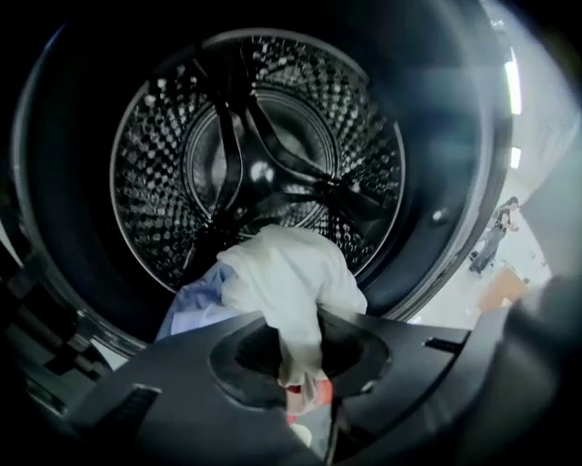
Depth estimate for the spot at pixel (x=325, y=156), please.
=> 401 mm
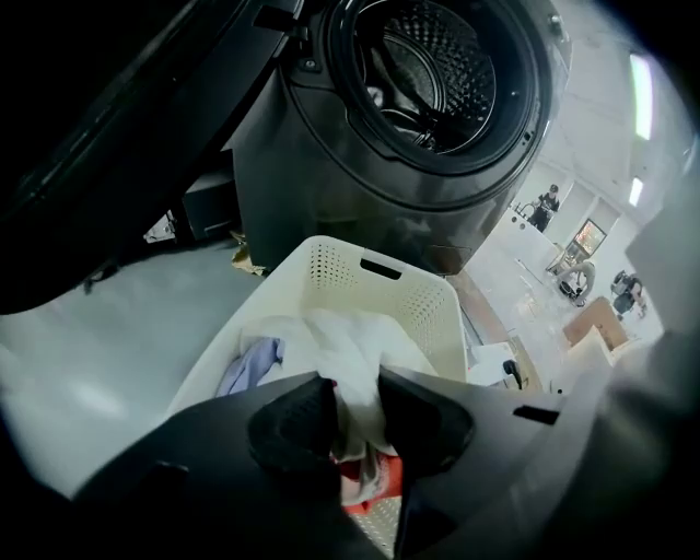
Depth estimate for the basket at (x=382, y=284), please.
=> 289 mm
